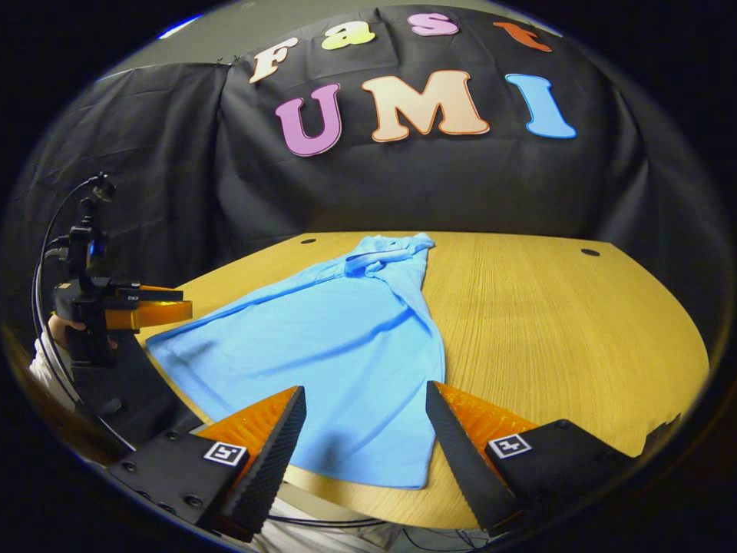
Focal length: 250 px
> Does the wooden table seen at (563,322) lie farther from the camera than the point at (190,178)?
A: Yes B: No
B: No
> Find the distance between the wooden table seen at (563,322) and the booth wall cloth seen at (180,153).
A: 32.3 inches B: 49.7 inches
B: 49.7 inches
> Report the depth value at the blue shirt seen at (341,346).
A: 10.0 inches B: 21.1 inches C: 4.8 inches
A: 10.0 inches
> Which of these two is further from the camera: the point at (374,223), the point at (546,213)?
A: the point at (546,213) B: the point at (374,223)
B: the point at (374,223)
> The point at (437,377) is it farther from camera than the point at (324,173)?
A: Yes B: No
B: No
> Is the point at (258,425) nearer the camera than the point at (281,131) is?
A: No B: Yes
B: Yes
